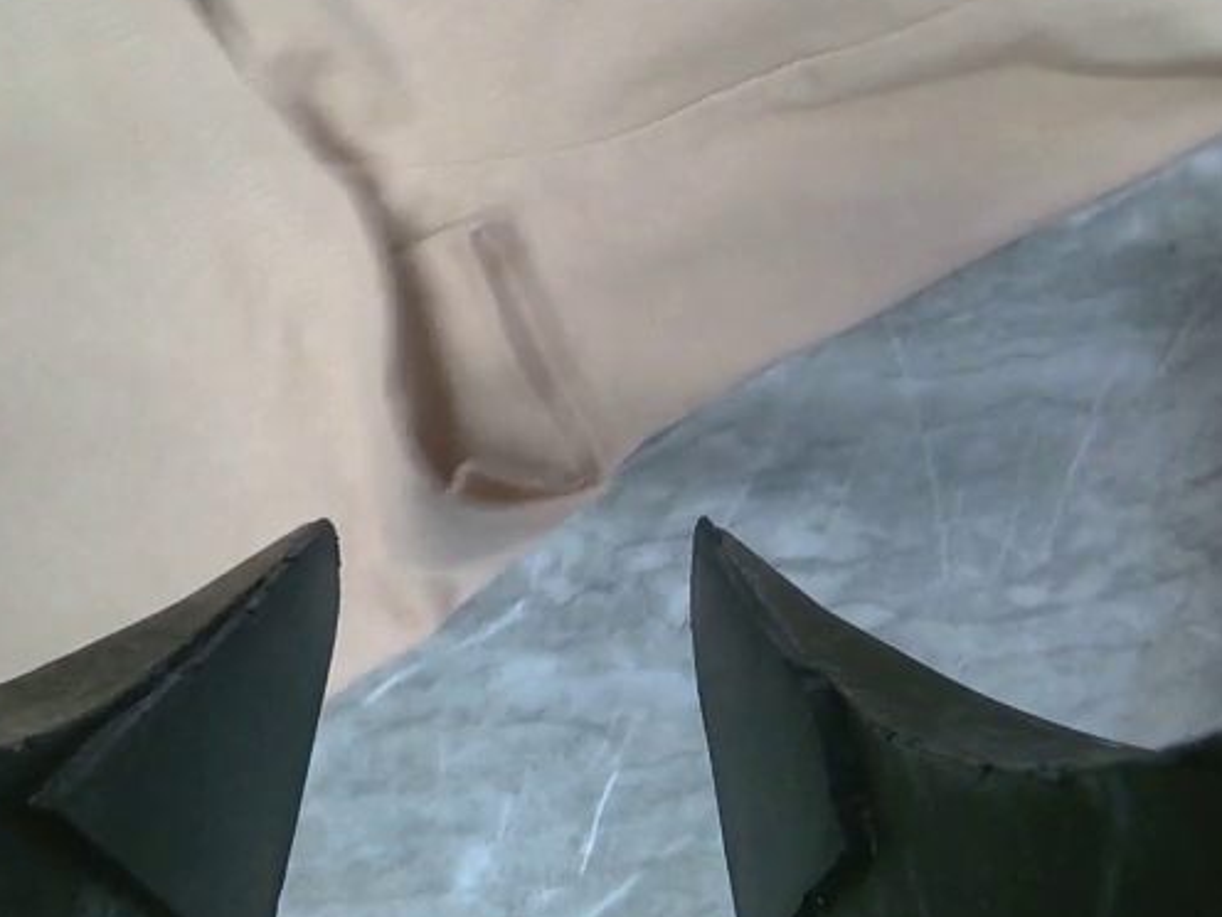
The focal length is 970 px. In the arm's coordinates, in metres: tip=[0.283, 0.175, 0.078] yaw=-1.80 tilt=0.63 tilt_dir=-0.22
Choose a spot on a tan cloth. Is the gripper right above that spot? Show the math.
Tan cloth: pixel (210, 195)
Spot straight below the gripper: (526, 441)
Gap right in the picture ≈ -0.066 m
Gap up in the picture ≈ 0.053 m
Picture right, in the arm's axes = (cos(yaw), sin(yaw)) = (cos(-1.80), sin(-1.80)) = (-0.227, -0.974)
Picture up, in the arm's axes = (-sin(yaw), cos(yaw)) = (0.974, -0.227)
Move = gap right × picture right + gap up × picture up = -0.066 × (-0.227, -0.974) + 0.053 × (0.974, -0.227) = (0.067, 0.052) m
Target = tip + move = (0.283, 0.175) + (0.067, 0.052) = (0.350, 0.227) m
Distance to move = √(0.067² + 0.052²) = 0.085 m
Lined up (within 0.02 m)? 0.085 ≥ 0.02, so no
